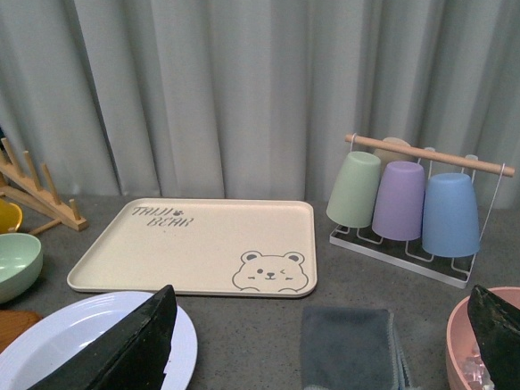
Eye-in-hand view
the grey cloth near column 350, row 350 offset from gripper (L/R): right: 7 cm
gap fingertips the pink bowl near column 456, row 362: 29 cm
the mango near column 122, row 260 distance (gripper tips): not in view
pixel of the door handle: can't see any door handle
